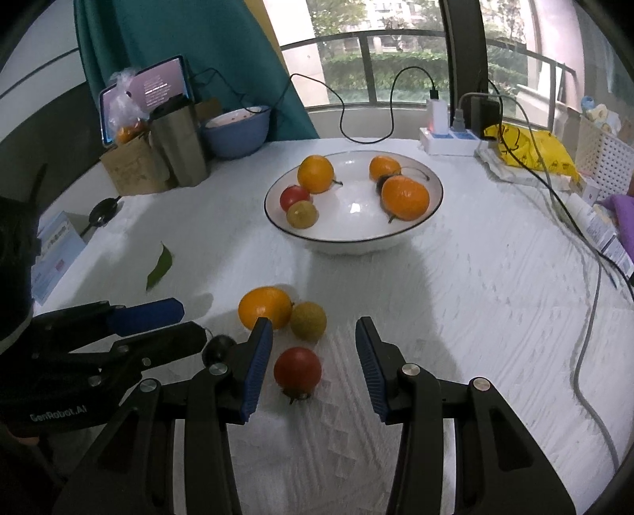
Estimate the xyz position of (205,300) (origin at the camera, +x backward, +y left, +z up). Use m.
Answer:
(-0.197, 0.095, -0.037)

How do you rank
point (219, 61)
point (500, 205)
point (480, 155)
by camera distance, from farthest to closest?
point (219, 61), point (480, 155), point (500, 205)

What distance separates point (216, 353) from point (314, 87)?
213.5 cm

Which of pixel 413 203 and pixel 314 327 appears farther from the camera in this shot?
pixel 413 203

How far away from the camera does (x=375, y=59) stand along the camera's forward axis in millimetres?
1311

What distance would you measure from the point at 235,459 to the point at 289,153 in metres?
0.43

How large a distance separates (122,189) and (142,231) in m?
0.29

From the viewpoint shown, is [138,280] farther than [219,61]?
No

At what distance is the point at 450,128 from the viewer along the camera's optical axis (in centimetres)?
31.9

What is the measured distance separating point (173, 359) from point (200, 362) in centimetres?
5.7

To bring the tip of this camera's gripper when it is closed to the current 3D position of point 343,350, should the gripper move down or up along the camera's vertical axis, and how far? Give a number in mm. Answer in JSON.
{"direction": "down", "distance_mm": 21}

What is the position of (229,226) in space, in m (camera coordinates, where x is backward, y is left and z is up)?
(-0.270, 0.098, 0.037)

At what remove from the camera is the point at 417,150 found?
335mm

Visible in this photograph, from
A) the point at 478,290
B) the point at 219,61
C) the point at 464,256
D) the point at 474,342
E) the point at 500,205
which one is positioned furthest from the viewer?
the point at 219,61

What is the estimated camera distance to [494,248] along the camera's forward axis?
0.558 feet

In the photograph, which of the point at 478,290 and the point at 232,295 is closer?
the point at 478,290

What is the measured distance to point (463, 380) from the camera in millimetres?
110

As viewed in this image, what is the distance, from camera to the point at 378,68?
4.467 feet

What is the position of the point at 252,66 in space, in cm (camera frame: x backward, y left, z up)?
(-34.7, 11.5, 36.4)

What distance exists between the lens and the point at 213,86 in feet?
1.52

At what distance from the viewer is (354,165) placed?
0.936ft

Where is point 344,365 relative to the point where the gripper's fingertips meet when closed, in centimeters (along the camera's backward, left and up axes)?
(-0.9, -1.8, -2.9)

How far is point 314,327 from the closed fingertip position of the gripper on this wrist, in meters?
0.02

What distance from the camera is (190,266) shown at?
235 millimetres

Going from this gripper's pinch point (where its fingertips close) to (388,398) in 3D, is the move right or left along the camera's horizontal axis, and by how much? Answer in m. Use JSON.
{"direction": "right", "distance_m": 0.024}

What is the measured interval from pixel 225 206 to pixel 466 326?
30.1cm

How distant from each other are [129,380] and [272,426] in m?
0.08
